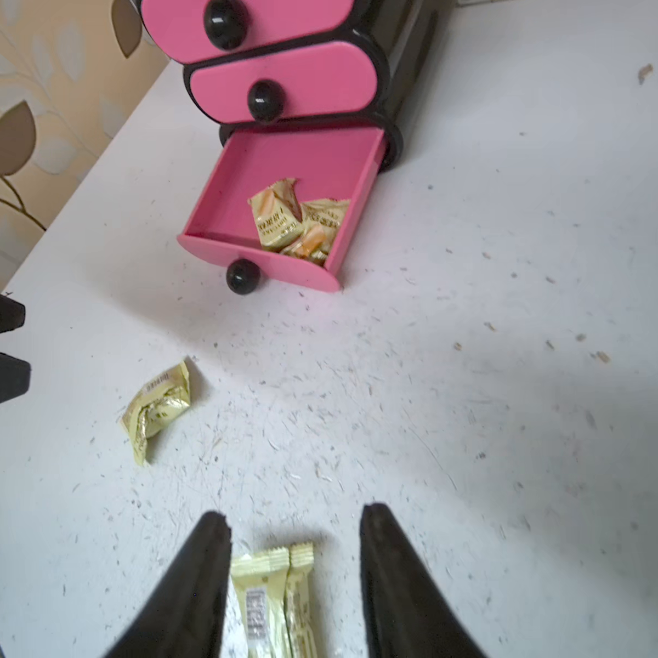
1. how far the knob at <230, 30> from gripper fingers
Tell me briefly.
Around 309mm to the knob at <230, 30>.
2. Could you work out how far sideways the hand needs to shift to line up with the pale yellow packet at <160, 403>? Tell me briefly.
Just about 109mm left.
3. what depth is the pale yellow packet at <160, 403> at
Answer in a sentence.
That's 311mm.
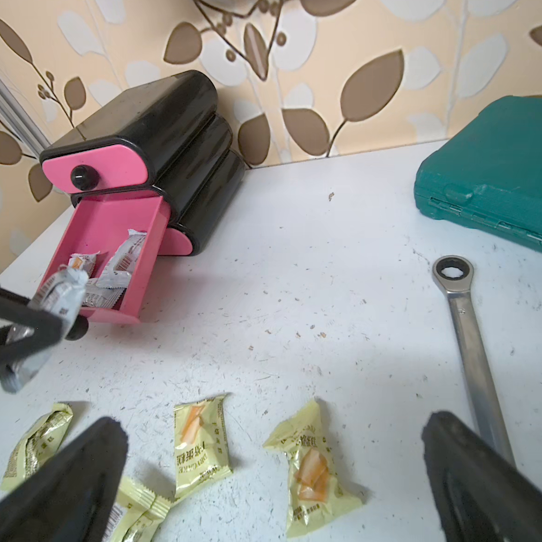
4. how far the wrench from gripper fingers
Tell me briefly.
Around 276mm to the wrench.
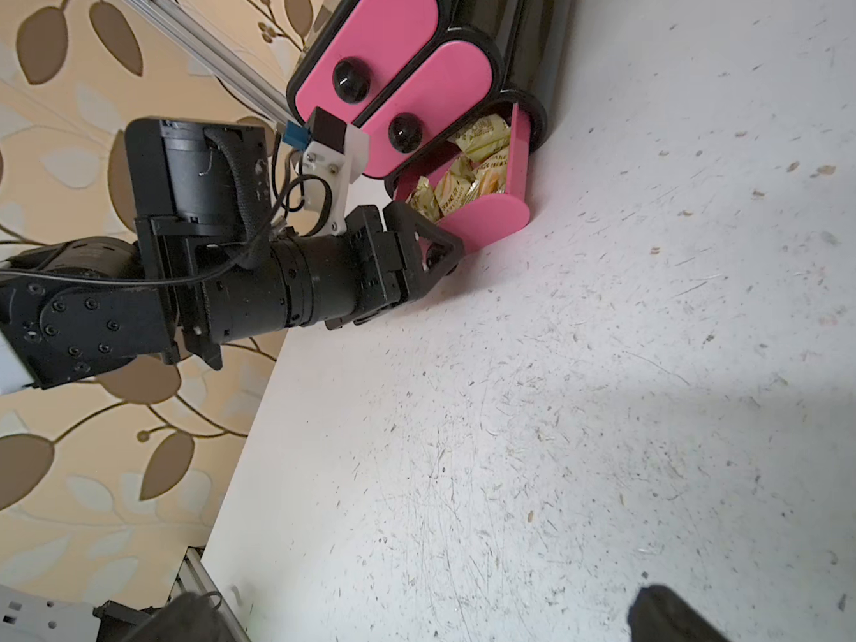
5. how far the knob at <350, 78> from gripper fingers
Tell me briefly.
Around 390mm to the knob at <350, 78>.
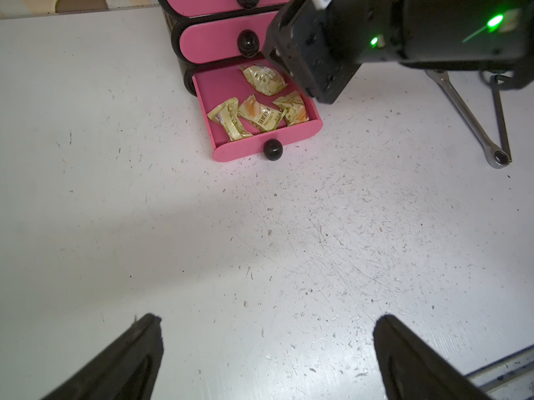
6. how far the round black knob at <247, 39> from gripper fingers
Tell me briefly.
Around 322mm to the round black knob at <247, 39>.
